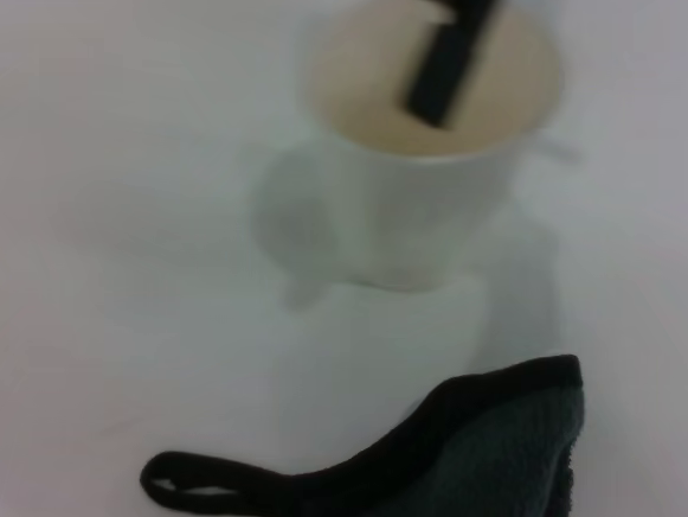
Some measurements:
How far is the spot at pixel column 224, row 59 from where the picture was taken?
Maybe 31.2 centimetres.
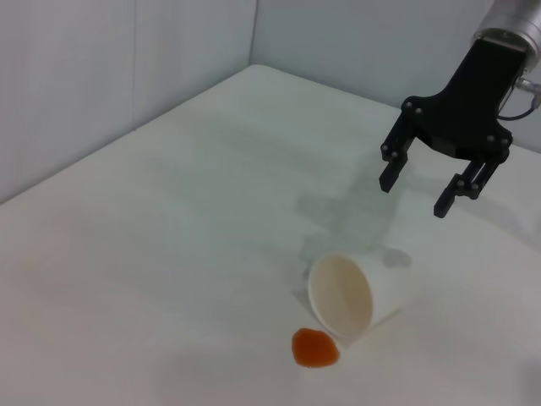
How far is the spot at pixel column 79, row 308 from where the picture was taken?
Maybe 41.1 centimetres.
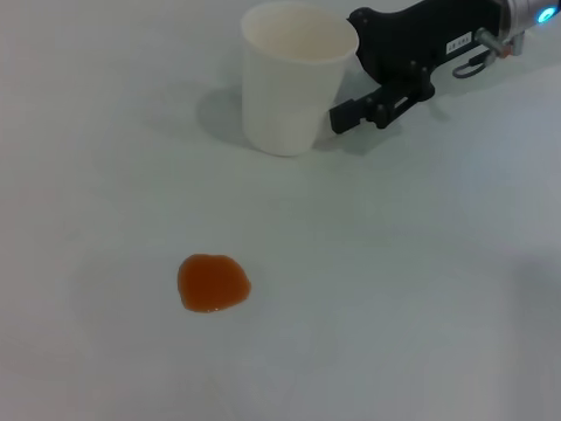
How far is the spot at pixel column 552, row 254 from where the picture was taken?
Maybe 45.7 centimetres.
